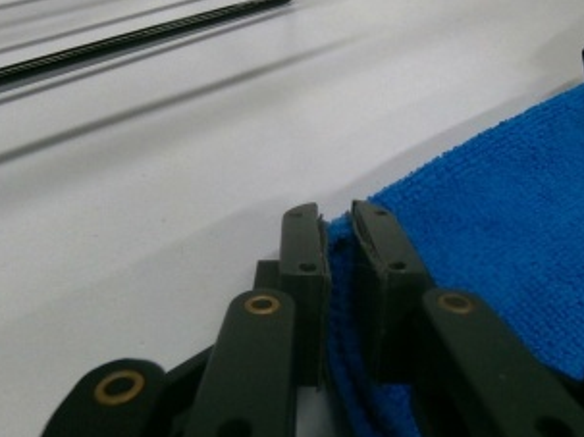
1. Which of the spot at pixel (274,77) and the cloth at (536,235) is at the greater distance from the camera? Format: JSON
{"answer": "spot at pixel (274,77)"}
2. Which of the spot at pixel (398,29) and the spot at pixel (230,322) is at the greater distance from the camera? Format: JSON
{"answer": "spot at pixel (398,29)"}
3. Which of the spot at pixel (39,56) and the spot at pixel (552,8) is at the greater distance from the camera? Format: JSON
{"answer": "spot at pixel (552,8)"}
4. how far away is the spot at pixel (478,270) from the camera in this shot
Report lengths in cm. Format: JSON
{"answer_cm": 9.8}
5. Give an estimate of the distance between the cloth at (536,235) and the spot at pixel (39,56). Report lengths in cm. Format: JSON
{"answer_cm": 14.7}
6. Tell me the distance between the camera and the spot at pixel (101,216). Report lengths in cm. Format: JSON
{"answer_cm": 10.7}
